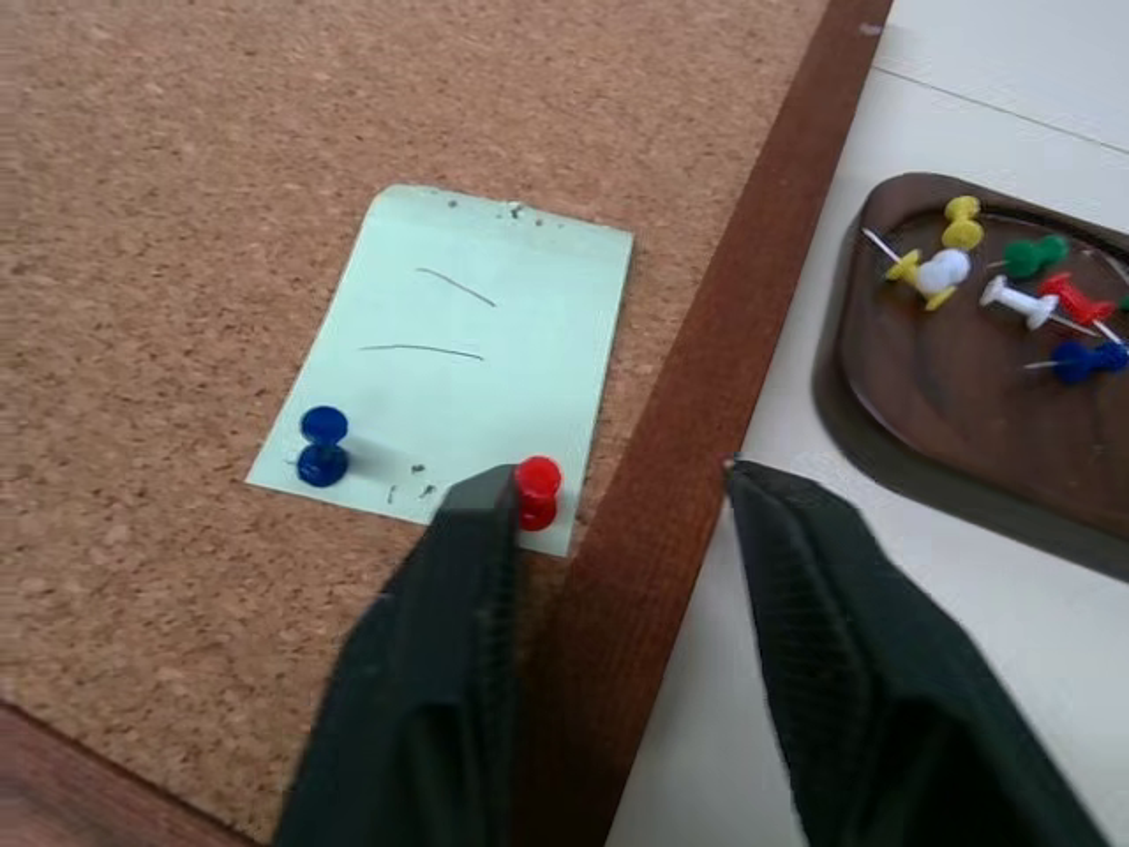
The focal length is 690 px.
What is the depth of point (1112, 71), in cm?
23.1
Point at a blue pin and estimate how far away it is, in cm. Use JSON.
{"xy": [323, 445], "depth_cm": 9.9}
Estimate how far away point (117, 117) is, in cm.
14.4
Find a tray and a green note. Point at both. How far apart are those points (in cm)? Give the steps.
Tray: at (990, 378), depth ≈ 13.6 cm
Green note: at (464, 364), depth ≈ 11.9 cm
Gap across the image ≈ 10.2 cm
Depth gap = 13.6 - 11.9 = 1.7 cm
Straight-line distance = √(gap across the image² + depth gap²) = √(10.2² + 1.7²) = 10.3 cm
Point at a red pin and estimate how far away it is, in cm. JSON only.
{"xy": [538, 486], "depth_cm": 9.8}
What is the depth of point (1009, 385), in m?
0.136
